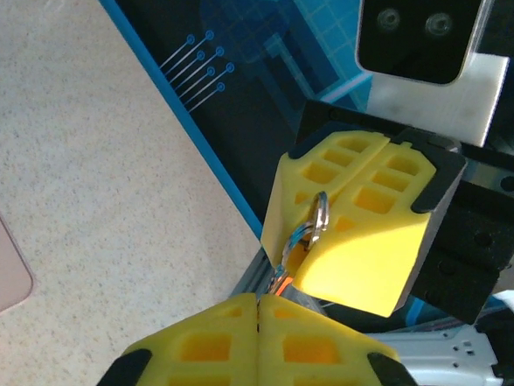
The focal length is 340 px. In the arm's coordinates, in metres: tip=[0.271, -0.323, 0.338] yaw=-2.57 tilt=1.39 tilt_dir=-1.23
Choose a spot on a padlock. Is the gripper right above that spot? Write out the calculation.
Padlock: at (295, 245)
Spot straight below the gripper: (258, 312)
Offset right in the image ≈ -0.006 m, after correcting for the viewing angle (in raw pixels, the point is right of the landing spot)
Offset up in the image ≈ 0.011 m
Image right, in the arm's axes = (cos(yaw), sin(yaw)) = (cos(-2.57), sin(-2.57)) = (-0.841, -0.541)
Image up, in the arm's axes = (-sin(yaw), cos(yaw)) = (0.541, -0.841)
Move = offset right * image right + offset up * image up = -0.006 * (-0.841, -0.541) + 0.011 * (0.541, -0.841) = (0.011, -0.006) m
Goal = tip + move = (0.271, -0.323) + (0.011, -0.006) = (0.282, -0.329) m
Distance to move = sqrt(0.011^2 + (-0.006)^2) = 0.013 m
Lined up (within 0.02 m)? 0.013 < 0.02, so yes
